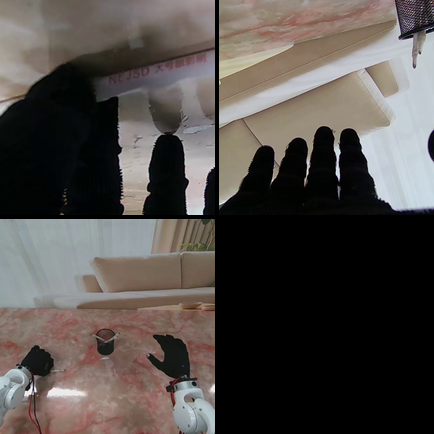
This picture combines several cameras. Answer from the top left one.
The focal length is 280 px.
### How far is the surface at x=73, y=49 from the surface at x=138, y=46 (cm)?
2.0 centimeters

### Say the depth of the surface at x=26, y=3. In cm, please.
7.7 centimeters

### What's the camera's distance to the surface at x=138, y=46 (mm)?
87 millimeters

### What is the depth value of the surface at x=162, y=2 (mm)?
72 millimeters

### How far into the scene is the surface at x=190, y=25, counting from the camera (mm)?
78 millimeters

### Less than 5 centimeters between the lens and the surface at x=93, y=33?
no

